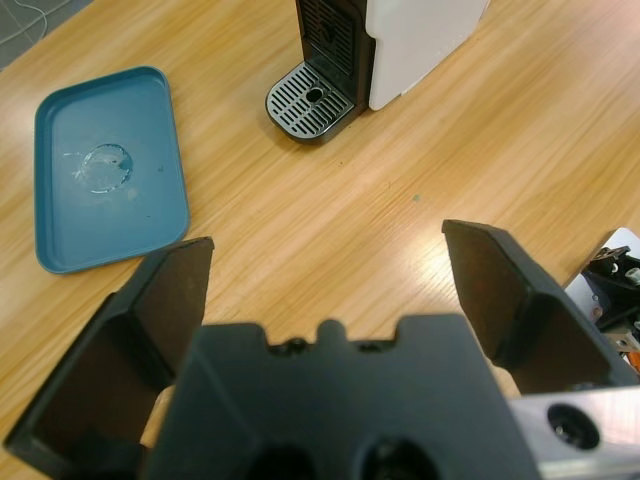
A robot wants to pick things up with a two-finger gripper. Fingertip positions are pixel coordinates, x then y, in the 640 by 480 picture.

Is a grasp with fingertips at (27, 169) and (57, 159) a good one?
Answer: Yes

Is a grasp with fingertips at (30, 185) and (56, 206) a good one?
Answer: No

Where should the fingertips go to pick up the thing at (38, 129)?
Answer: [[31, 187], [53, 180]]

